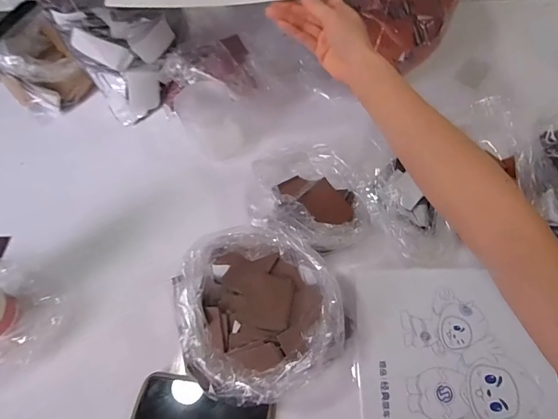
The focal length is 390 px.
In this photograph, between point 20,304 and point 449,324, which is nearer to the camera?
point 449,324

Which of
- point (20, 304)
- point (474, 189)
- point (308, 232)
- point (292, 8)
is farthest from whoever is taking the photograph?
point (20, 304)

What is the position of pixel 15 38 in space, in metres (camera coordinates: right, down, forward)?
(-0.481, -0.317, 0.791)

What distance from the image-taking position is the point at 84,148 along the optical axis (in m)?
0.75

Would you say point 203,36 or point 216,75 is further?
point 203,36

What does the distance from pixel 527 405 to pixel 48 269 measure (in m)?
0.67

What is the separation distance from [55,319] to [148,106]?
1.250 feet

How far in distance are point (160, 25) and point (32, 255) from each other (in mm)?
409

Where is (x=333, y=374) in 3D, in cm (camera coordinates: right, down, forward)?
(7.1, 20.6, 48.5)

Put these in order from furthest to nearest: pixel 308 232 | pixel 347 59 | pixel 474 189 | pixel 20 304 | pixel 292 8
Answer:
pixel 20 304, pixel 308 232, pixel 292 8, pixel 347 59, pixel 474 189

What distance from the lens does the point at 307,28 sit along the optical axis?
0.47 meters

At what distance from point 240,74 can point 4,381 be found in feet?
1.81

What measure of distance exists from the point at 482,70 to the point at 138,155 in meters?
0.64

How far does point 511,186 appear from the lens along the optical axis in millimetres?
297

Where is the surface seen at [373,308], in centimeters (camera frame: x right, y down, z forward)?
(12.4, 12.7, 49.5)

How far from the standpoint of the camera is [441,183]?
340 millimetres

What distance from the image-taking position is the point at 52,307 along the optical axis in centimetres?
58.8

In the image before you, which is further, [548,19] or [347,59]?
[548,19]

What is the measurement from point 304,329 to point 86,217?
0.42m

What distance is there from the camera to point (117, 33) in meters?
0.64

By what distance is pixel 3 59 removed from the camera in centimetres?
71.0

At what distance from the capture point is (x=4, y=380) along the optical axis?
0.57m

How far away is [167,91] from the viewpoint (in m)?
0.74
